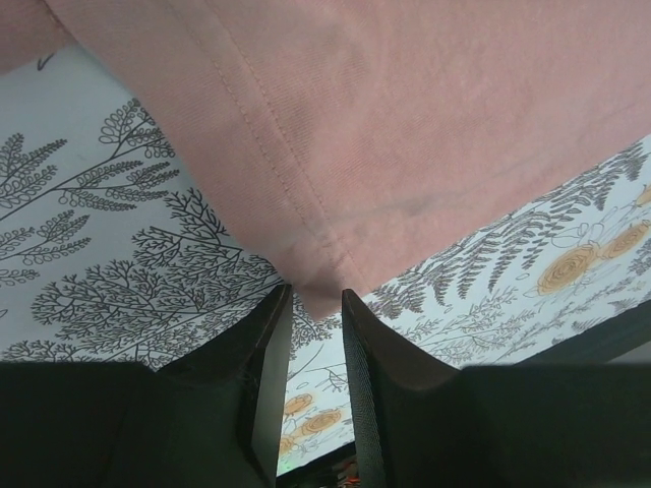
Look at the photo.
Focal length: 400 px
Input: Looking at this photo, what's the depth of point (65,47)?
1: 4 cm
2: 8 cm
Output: 2
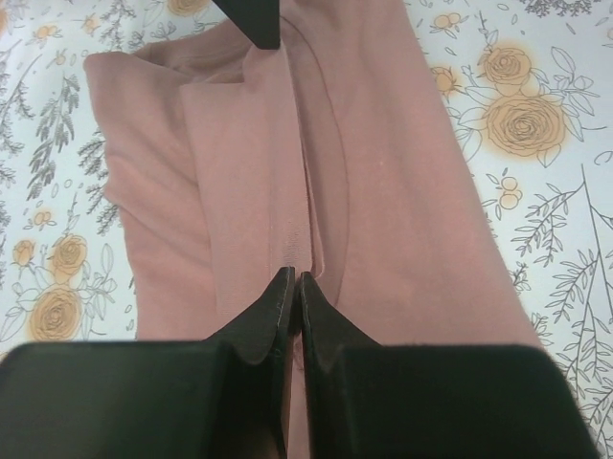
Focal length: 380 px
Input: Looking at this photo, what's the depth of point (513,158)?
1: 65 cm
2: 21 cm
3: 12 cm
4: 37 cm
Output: 2
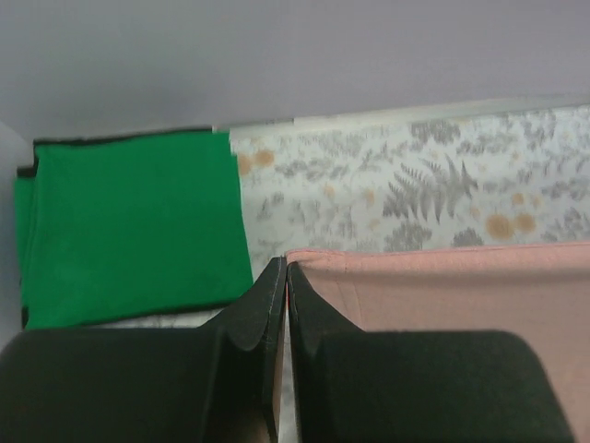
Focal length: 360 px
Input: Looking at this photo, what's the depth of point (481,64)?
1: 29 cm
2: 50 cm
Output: 2
